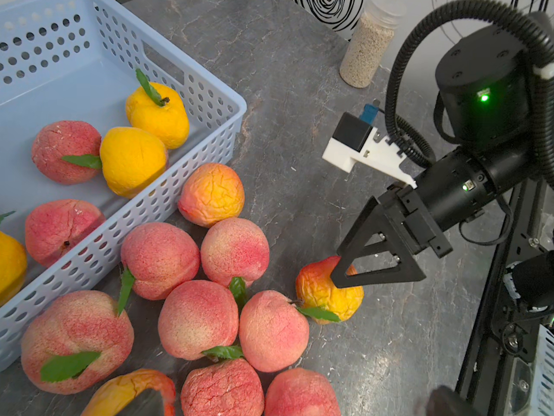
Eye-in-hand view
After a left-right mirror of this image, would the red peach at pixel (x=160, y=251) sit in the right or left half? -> Right
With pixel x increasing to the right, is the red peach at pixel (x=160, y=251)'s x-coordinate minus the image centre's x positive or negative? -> Negative
